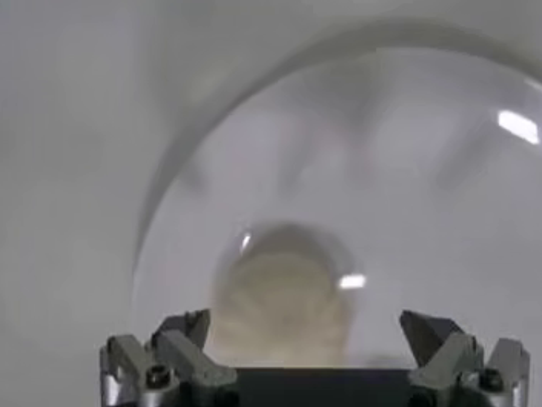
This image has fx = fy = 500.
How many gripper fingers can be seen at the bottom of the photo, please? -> There are two gripper fingers.
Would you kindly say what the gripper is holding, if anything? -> The gripper's jaws are open and don't appear to be holding anything.
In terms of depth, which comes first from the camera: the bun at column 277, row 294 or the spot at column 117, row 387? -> The spot at column 117, row 387.
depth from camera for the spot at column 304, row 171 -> Around 30.0 centimeters.
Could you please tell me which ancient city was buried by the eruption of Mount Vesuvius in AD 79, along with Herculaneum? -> Pompeii
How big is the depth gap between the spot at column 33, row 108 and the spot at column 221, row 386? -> Around 16.1 centimeters.
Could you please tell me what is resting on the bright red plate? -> The plate is white, with a round beige item.
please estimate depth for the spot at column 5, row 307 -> Around 31.3 centimeters.
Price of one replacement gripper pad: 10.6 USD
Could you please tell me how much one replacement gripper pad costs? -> One replacement gripper pad costs 10.6 USD.
